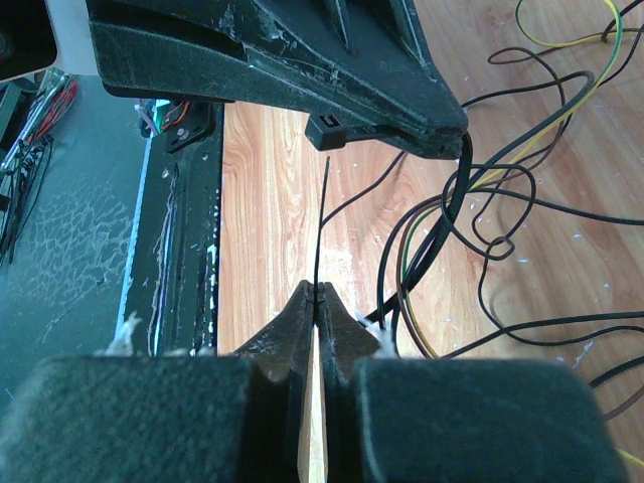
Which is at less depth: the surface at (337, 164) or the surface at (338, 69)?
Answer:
surface at (338, 69)
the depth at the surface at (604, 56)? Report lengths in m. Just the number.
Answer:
0.240
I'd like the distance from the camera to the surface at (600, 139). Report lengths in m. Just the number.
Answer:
0.222
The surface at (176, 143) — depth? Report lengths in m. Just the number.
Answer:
0.460
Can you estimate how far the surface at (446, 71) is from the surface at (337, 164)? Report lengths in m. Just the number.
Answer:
0.109
